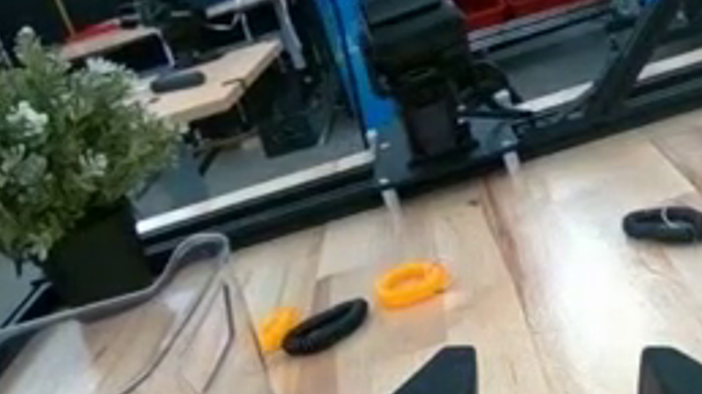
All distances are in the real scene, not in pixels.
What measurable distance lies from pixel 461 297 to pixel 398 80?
0.24m

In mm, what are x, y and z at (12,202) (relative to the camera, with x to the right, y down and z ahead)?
(-235, 5, 664)

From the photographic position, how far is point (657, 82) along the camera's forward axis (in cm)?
77.0

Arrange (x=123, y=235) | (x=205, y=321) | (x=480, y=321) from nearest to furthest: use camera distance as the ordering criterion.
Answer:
(x=480, y=321), (x=205, y=321), (x=123, y=235)

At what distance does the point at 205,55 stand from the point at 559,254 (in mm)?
3117

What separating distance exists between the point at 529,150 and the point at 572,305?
10.84 inches

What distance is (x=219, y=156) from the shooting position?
2.39m

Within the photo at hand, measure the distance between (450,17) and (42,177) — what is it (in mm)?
326

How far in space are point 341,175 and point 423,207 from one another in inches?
4.98

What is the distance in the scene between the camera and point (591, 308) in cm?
48.9

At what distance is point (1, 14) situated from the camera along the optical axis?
13.738ft

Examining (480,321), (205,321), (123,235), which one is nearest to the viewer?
(480,321)

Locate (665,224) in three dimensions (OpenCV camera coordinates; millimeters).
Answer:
(199, 17, 535)

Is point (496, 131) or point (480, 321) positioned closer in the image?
point (480, 321)

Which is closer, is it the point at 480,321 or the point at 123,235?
the point at 480,321

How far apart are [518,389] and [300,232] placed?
36.2cm

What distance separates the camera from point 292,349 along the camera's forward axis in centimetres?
56.3

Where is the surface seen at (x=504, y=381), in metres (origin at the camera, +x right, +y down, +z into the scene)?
(0.081, 0.097, 0.450)

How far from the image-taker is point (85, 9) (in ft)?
13.67

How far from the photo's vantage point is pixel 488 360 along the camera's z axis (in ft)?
1.56

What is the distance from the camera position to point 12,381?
679 mm

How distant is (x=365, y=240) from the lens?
70.3 centimetres
